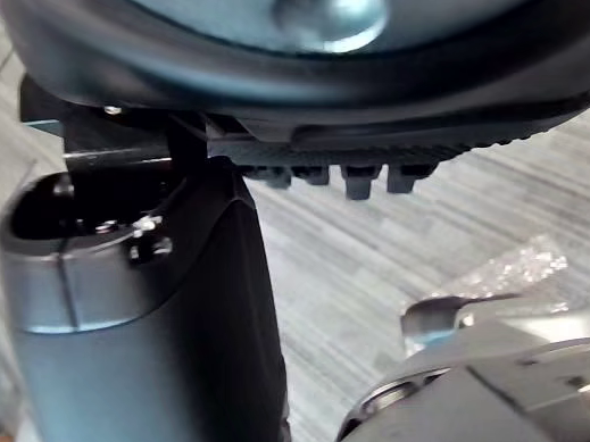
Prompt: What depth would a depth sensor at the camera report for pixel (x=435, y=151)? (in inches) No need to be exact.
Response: Pixel (x=435, y=151) sits 3 in from the camera.

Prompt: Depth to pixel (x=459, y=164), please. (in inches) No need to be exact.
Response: The depth of pixel (x=459, y=164) is 24 in.

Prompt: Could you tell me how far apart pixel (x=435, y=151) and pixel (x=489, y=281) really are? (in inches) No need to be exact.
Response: The actual distance between pixel (x=435, y=151) and pixel (x=489, y=281) is close to 24 in.

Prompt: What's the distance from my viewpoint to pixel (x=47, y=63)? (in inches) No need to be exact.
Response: Pixel (x=47, y=63) appears at a camera distance of 2 in.

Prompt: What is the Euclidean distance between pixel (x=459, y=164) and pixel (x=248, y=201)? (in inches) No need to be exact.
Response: The 3D distance between pixel (x=459, y=164) and pixel (x=248, y=201) comes to 24 in.

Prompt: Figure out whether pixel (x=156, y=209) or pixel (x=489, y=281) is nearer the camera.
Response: Checking pixel (x=489, y=281) against pixel (x=156, y=209), the one with less depth is pixel (x=156, y=209).

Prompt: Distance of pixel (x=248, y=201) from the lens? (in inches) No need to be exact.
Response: The depth of pixel (x=248, y=201) is 3 in.

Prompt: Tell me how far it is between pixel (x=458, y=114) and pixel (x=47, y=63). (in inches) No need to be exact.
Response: The distance from pixel (x=458, y=114) to pixel (x=47, y=63) is 3 in.

